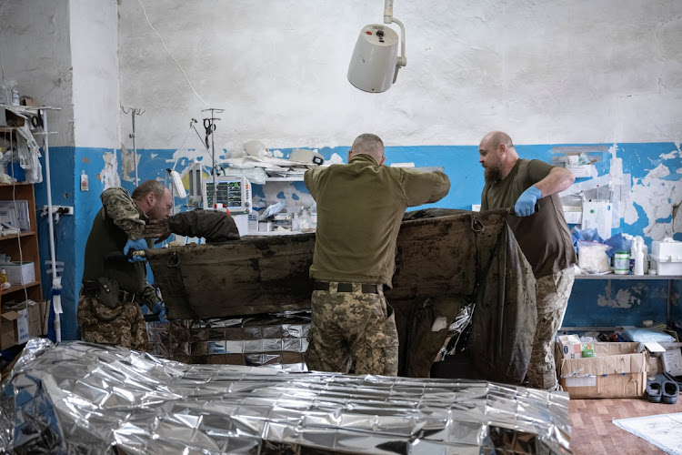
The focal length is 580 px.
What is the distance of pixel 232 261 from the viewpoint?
2799 mm

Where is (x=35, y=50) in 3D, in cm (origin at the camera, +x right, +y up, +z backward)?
(-239, 138, -452)

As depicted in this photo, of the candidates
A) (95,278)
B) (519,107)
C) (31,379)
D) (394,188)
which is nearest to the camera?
(31,379)

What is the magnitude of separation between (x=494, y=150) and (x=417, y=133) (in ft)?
5.44

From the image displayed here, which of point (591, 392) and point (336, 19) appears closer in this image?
point (591, 392)

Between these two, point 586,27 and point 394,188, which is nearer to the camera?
point 394,188

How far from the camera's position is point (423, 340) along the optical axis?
281 centimetres

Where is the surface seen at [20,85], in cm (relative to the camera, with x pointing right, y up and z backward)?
(-254, 112, -458)

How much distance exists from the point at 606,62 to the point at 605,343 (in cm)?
227

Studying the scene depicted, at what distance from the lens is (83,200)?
464 cm

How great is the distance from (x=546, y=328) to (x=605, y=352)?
1286 mm

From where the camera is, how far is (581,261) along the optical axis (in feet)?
14.9

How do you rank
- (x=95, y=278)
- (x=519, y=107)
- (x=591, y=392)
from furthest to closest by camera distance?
(x=519, y=107) → (x=591, y=392) → (x=95, y=278)

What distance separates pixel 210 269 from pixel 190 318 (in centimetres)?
29

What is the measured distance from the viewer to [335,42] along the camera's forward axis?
499 centimetres

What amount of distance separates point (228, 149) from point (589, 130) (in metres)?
3.08

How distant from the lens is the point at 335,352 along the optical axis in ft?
8.81

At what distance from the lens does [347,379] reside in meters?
1.68

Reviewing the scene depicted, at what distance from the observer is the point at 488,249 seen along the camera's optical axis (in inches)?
108

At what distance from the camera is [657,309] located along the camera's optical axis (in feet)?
16.0

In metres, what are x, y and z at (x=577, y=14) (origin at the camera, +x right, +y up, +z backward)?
(1.94, 1.75, -4.75)

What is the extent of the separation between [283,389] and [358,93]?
3.82m

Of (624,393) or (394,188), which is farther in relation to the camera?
(624,393)
